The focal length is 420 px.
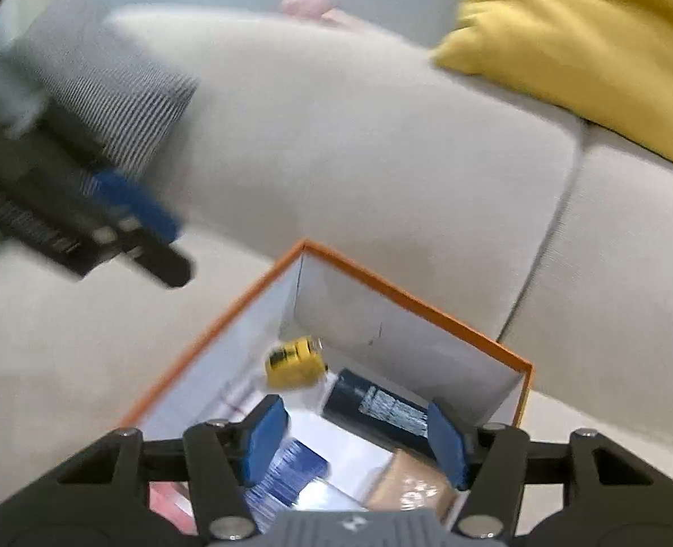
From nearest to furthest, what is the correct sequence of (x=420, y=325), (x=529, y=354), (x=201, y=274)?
1. (x=420, y=325)
2. (x=529, y=354)
3. (x=201, y=274)

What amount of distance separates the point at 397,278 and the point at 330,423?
0.187 metres

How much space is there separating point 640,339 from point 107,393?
1.856 feet

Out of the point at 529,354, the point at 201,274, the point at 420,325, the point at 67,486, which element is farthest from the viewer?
the point at 201,274

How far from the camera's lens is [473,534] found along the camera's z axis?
0.170 feet

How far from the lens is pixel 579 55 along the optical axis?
0.358 meters

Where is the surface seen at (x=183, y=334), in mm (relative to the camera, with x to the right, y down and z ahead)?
(-167, 63, 437)

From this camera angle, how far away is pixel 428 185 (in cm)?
44.9

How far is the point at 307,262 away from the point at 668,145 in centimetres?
41.9

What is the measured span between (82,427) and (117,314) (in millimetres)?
146

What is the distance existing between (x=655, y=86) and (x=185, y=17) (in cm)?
66.9

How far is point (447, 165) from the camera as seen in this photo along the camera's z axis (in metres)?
0.439

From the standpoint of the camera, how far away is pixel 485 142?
1.387 feet

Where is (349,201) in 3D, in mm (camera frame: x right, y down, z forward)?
(14, -83, 488)

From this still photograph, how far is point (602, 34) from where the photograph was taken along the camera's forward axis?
34.0 centimetres

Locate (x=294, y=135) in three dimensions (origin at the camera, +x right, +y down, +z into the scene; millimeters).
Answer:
(-53, -169, 501)

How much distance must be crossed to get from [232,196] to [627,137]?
1.627ft

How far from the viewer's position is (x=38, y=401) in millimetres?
345

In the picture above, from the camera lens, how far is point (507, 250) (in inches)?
16.83

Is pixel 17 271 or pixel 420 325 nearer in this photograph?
pixel 420 325

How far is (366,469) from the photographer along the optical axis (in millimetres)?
341

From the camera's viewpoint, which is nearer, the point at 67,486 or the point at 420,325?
the point at 67,486

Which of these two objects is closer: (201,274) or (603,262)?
(603,262)
